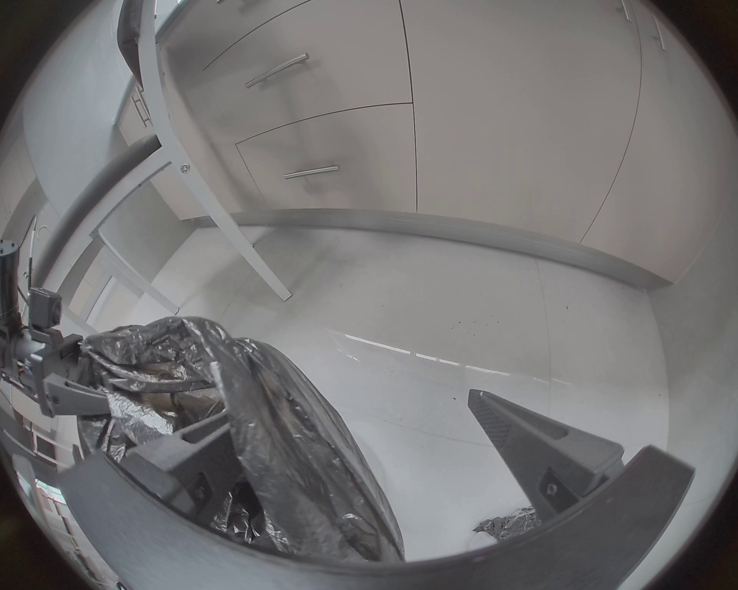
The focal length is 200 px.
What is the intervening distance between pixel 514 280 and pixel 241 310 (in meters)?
0.688

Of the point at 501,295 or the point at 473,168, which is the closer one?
the point at 473,168

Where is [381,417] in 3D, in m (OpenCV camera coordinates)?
(0.020, 0.206, 0.302)

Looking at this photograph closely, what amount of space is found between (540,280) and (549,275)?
0.036 metres

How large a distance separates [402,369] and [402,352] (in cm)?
3.1

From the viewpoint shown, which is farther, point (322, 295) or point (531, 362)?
point (322, 295)

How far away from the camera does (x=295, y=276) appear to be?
513 mm

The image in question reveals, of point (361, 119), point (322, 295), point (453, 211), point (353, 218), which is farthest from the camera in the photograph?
point (353, 218)

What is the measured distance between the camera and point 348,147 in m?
0.328

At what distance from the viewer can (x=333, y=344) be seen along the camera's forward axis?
385 mm

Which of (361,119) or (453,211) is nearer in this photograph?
(361,119)

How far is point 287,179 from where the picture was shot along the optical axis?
43.4 centimetres

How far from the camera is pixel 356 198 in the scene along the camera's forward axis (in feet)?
1.400

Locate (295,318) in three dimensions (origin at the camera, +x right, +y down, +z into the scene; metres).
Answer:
(-0.170, 0.054, 0.438)

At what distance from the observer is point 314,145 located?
1.115 feet

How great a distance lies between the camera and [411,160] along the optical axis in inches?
12.31

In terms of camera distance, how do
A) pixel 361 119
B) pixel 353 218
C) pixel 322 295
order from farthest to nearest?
pixel 353 218 > pixel 322 295 > pixel 361 119

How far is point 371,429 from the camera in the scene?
29.4 cm

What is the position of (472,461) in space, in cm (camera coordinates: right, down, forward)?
(16.4, 26.5, 23.6)

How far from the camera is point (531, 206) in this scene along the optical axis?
28.5cm

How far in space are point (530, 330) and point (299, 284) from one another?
1.760 feet

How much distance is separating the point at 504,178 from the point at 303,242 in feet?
1.778

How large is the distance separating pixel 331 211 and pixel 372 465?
61.2cm
